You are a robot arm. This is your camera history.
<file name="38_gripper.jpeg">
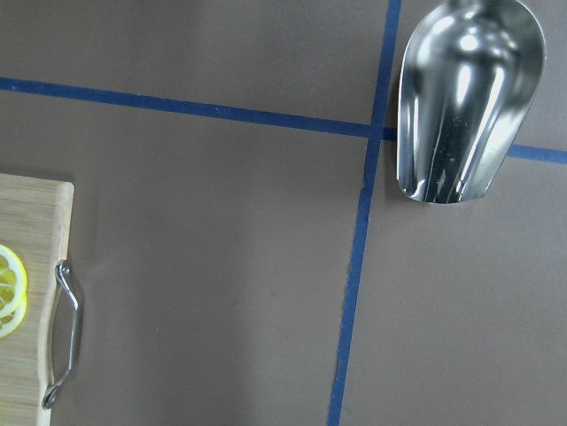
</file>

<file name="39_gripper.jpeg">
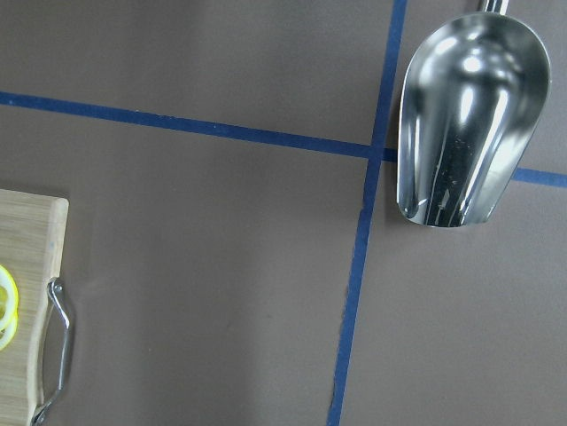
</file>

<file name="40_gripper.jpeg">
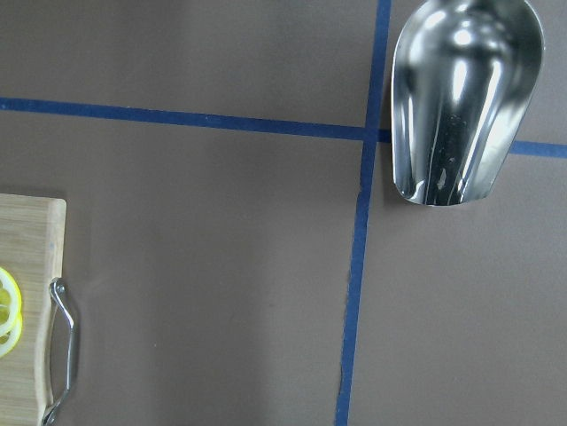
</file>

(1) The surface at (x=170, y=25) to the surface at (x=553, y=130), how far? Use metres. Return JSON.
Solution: {"estimate_m": 0.305}
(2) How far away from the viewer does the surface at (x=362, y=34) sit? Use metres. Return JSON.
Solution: {"estimate_m": 0.314}
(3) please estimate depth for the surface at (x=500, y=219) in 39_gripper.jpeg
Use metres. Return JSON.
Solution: {"estimate_m": 0.323}
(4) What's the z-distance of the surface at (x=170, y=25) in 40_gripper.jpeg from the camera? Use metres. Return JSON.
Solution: {"estimate_m": 0.318}
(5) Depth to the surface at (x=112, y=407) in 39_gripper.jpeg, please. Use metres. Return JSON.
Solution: {"estimate_m": 0.330}
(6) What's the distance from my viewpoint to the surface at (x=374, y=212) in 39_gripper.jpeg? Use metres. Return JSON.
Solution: {"estimate_m": 0.323}
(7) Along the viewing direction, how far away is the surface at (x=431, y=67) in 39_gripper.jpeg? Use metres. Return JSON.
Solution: {"estimate_m": 0.293}
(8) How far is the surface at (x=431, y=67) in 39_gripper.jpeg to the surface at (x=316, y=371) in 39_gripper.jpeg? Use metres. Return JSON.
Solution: {"estimate_m": 0.246}
